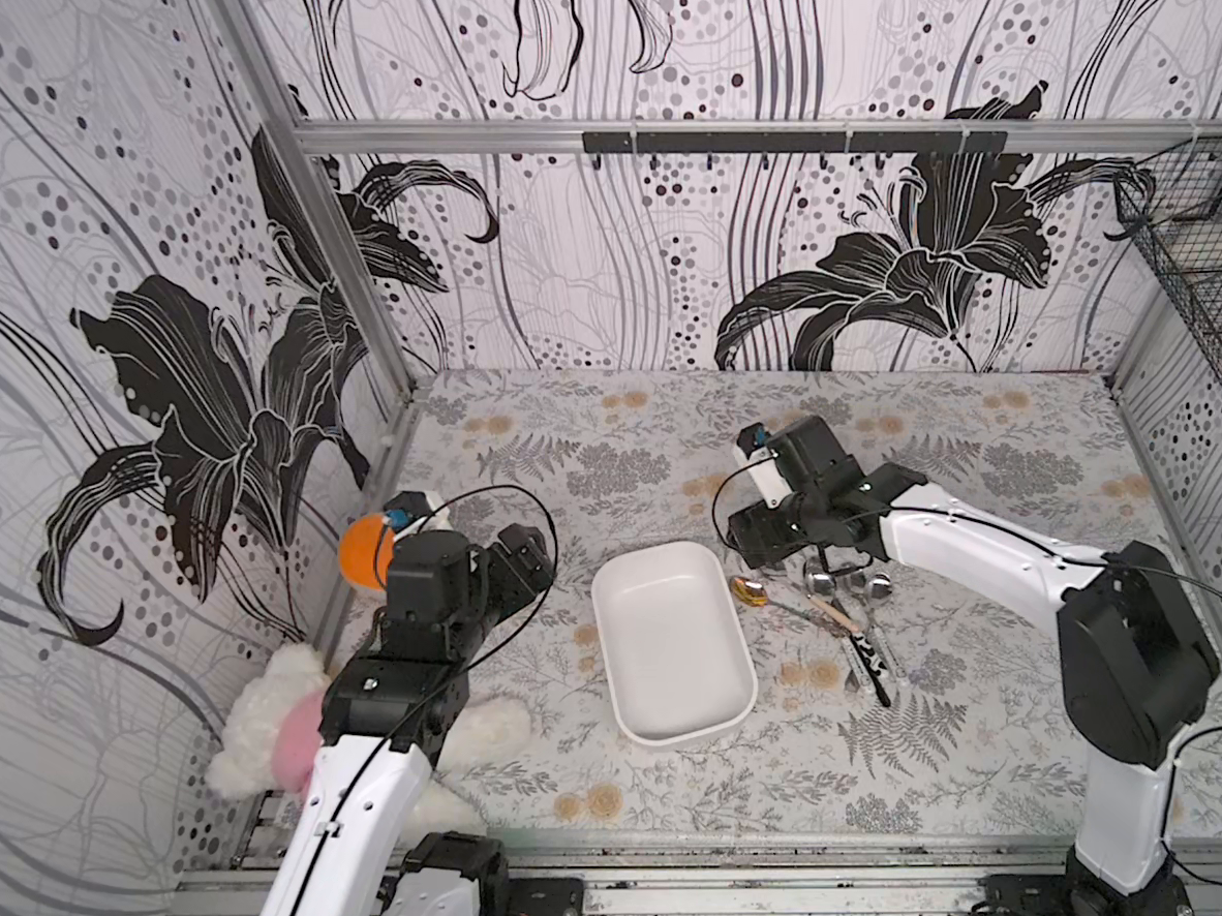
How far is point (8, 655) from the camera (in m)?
0.591
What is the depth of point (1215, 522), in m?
1.055
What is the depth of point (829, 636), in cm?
94.4
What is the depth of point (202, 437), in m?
0.797
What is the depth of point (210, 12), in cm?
80.4
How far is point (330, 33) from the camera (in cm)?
85.6
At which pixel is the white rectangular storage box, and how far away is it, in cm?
(676, 644), 94.0 cm
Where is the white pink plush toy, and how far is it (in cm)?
(278, 724), 77.8 cm
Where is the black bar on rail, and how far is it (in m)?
(594, 143), 0.925 m
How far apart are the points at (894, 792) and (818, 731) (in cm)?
10.4
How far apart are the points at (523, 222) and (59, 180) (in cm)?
51.9
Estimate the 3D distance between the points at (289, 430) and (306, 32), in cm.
46.9
